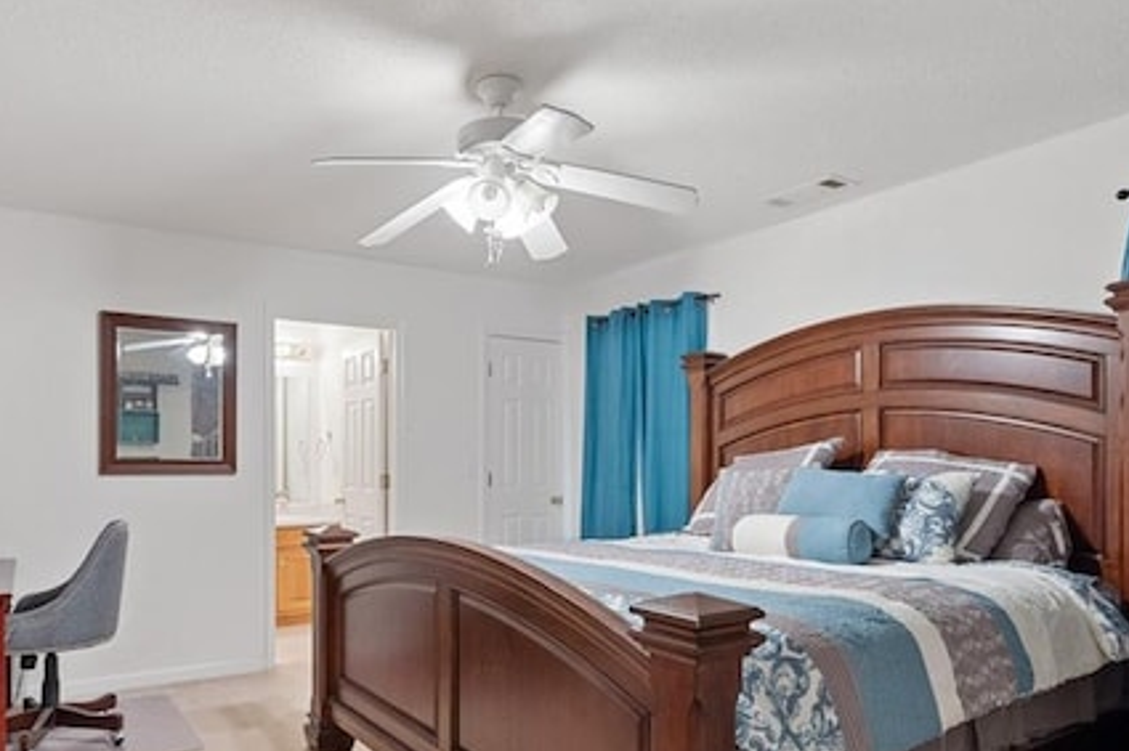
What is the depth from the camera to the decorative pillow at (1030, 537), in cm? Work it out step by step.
Edges: (989, 556), (1071, 556)
Physical size across the line of sight ≈ 29.2 cm
Size in pixels = 1071 − 989 = 82 px
Focal length ≈ 830 px
Depth = focal length × physical size ÷ size in pixels = 830 × 29.2 ÷ 82 = 295.6 cm
